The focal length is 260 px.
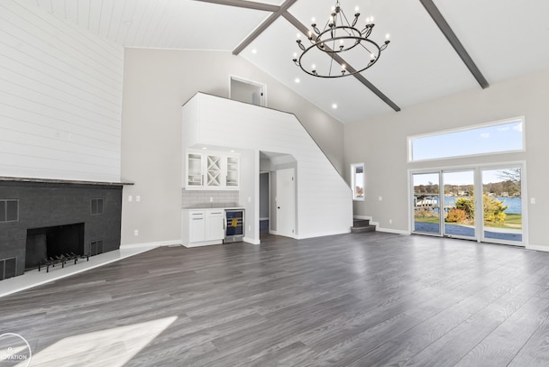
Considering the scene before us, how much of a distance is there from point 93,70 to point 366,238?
296 inches

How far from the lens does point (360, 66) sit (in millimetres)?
6960

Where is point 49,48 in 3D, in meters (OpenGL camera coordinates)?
(-3.83, 2.29, -4.50)

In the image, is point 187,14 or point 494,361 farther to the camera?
point 187,14

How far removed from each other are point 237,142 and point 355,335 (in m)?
4.97

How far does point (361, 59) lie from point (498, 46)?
2719mm

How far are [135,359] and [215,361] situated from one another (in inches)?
23.6

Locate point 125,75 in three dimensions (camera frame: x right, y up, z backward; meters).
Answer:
(-3.36, 2.44, -5.98)

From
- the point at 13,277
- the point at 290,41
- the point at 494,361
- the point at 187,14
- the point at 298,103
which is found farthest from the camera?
the point at 298,103

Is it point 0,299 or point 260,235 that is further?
point 260,235

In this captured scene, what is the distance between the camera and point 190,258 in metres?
5.06

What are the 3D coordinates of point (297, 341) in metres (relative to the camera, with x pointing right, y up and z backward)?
(0.19, -1.30, -2.16)

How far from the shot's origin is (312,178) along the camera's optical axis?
305 inches

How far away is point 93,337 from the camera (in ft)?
7.26

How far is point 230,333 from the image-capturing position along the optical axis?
2288mm

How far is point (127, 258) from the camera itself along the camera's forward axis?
5038 millimetres

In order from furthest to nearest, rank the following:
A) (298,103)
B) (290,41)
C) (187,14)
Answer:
(298,103) → (290,41) → (187,14)

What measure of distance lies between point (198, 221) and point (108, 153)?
93.8 inches

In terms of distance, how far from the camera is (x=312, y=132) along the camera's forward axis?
932cm

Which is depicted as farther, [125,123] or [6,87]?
[125,123]

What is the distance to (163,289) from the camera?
11.1ft

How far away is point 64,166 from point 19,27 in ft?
7.17

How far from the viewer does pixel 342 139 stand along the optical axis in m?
10.1
